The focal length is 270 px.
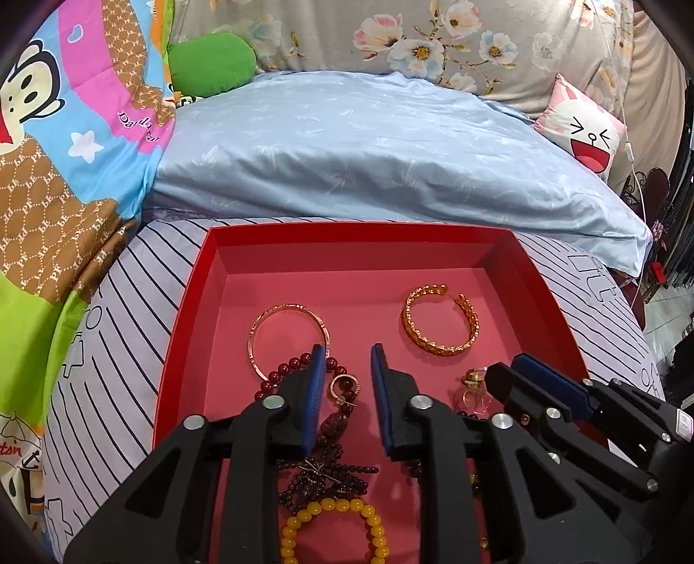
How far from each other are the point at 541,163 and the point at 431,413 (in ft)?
1.987

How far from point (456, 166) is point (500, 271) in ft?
0.594

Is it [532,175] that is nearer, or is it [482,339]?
[482,339]

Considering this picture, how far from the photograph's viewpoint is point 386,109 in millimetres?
474

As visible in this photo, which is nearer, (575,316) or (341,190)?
(575,316)

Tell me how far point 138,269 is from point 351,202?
10.45 inches

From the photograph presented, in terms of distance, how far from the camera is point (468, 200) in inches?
13.06

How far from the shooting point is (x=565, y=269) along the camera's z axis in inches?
9.59

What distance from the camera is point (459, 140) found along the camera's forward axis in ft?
1.275

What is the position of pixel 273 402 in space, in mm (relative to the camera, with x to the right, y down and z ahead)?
(-23, 37, 74)

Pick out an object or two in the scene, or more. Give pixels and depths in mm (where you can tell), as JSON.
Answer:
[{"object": "light blue quilt", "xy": [382, 148], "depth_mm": 315}, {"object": "red box", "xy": [187, 313], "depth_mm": 131}, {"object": "pink rabbit cushion", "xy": [586, 130]}, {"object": "cartoon monkey blanket", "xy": [65, 152]}, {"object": "yellow bead bracelet", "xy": [334, 534]}, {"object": "gold cuff bracelet", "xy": [440, 321]}]

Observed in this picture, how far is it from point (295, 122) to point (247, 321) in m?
0.338

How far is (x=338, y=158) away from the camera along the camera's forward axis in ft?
0.976

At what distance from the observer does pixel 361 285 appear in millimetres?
204

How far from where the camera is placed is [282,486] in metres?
0.107

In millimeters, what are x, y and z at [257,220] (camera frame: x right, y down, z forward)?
(-90, -63, 254)

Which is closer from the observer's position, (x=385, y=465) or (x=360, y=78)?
(x=385, y=465)

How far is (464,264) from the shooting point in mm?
220
